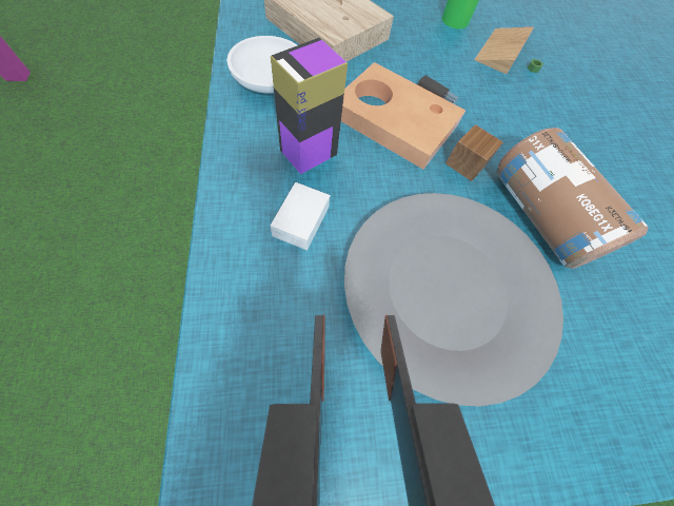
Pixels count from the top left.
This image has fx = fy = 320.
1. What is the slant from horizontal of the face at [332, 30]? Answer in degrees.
Roughly 0 degrees.
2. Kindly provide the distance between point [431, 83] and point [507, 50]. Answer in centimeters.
Roughly 14 centimeters.
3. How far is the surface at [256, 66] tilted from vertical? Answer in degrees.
Roughly 90 degrees.
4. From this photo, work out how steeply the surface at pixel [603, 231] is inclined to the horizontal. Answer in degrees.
Roughly 38 degrees.
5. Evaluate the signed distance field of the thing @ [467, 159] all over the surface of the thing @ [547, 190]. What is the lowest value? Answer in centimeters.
Roughly 1 centimeter.
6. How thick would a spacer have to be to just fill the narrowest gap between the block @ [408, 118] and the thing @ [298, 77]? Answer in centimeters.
Roughly 3 centimeters.
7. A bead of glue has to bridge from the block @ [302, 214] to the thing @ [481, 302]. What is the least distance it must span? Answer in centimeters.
Roughly 4 centimeters.
